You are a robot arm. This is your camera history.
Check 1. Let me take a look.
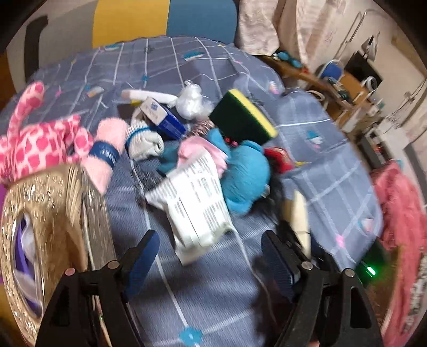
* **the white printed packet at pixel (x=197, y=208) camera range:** 17.0 centimetres
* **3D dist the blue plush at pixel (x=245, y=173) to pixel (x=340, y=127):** 218.2 centimetres
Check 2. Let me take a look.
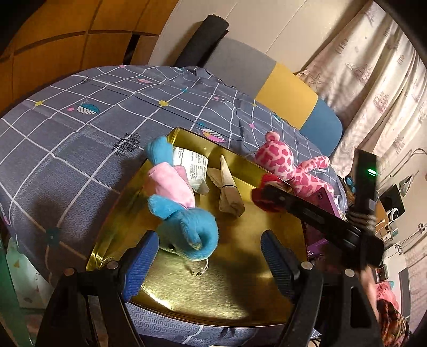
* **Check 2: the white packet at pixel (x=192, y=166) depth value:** 26.3 centimetres
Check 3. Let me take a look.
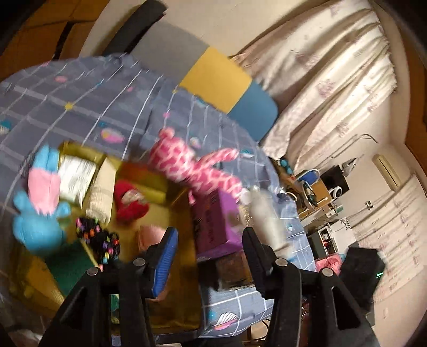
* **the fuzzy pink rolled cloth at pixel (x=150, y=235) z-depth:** 23.9 centimetres
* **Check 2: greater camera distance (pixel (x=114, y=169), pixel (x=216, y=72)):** pixel (x=216, y=72)
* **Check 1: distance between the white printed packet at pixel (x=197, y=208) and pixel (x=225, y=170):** 5.3 centimetres
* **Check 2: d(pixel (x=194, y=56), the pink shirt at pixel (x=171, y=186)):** 106.6 centimetres
